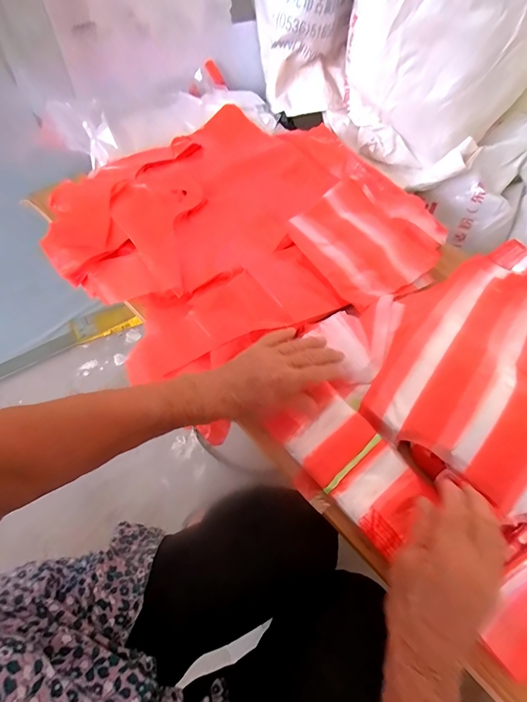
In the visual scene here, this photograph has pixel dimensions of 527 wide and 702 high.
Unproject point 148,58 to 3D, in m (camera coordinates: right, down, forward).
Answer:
(-0.197, -0.499, 0.586)

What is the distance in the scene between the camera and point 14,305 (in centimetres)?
81.3

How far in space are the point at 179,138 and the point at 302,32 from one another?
274mm

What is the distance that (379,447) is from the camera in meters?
0.367

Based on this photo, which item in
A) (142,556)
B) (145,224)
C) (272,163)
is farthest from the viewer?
(272,163)

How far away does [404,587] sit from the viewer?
26.2 cm

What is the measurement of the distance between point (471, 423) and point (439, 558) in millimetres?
142

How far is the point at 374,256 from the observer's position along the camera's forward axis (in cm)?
52.3

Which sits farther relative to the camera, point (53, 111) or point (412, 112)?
point (412, 112)

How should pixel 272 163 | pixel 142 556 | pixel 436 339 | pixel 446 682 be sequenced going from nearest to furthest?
pixel 446 682 → pixel 142 556 → pixel 436 339 → pixel 272 163

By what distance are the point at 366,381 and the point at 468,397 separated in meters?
0.103

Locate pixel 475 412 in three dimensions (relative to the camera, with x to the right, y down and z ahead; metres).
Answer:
(0.215, 0.062, 0.348)

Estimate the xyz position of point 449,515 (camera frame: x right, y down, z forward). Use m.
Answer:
(0.151, 0.134, 0.279)

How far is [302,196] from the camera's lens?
0.565 m

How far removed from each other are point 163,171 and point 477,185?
22.47 inches

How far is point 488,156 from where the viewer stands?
64.5 cm

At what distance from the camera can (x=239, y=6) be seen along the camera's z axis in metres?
0.614

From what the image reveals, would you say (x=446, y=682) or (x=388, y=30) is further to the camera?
(x=388, y=30)

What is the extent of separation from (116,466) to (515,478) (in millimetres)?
734

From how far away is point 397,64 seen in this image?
563 mm

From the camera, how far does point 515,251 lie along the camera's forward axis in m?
0.496

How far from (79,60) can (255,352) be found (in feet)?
1.801

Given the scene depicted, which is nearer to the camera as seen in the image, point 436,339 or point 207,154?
point 436,339
